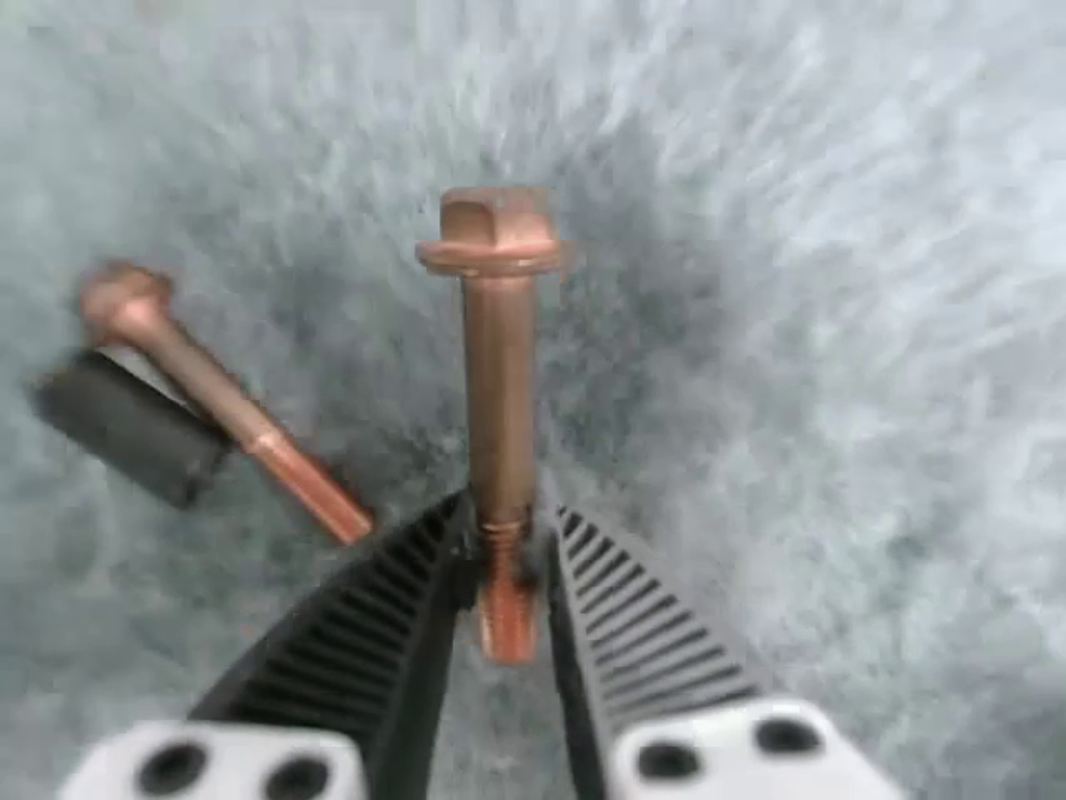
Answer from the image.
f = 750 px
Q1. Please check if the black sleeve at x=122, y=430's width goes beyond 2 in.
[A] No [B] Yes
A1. A

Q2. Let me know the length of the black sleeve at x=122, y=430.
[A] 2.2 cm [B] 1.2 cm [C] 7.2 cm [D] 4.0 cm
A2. D

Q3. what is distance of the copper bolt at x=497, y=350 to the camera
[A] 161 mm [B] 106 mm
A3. B

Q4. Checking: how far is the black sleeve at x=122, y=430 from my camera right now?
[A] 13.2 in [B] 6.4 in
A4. B

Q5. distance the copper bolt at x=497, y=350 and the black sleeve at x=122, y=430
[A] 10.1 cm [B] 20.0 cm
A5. A

